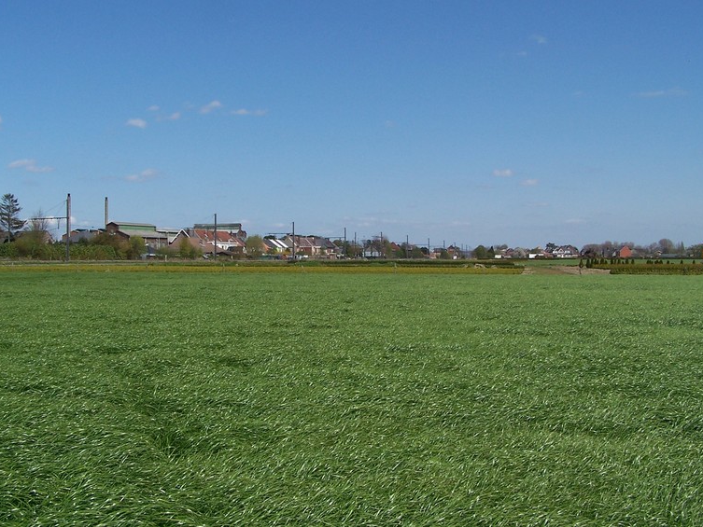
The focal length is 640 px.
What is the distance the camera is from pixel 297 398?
6.77m

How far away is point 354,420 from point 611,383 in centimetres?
371

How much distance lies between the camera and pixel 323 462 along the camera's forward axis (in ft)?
15.9

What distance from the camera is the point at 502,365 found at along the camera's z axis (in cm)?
893

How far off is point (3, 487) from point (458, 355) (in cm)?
673

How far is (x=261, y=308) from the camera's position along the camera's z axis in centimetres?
1819

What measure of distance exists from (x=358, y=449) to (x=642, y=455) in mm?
2320

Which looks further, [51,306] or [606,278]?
[606,278]

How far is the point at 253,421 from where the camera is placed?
5.87 meters

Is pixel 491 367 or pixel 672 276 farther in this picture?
pixel 672 276

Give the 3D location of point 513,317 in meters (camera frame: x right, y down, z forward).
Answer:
(4.04, 1.36, 15.93)

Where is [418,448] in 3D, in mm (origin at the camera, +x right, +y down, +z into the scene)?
(553, 1523, 5242)

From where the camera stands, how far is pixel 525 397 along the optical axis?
6989 mm

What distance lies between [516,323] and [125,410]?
1030cm

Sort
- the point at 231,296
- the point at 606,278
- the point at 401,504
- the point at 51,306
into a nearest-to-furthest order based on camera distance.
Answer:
the point at 401,504
the point at 51,306
the point at 231,296
the point at 606,278

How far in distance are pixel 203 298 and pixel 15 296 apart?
23.2 ft

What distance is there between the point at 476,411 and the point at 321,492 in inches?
99.0

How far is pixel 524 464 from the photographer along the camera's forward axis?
4.93 meters

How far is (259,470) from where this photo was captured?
468 centimetres

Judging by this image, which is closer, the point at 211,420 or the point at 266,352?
the point at 211,420

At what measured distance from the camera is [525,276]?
51.4 m

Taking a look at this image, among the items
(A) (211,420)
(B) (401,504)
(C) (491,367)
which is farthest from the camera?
(C) (491,367)

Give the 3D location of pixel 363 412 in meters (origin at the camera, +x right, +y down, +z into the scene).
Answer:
(0.12, 1.48, 6.29)
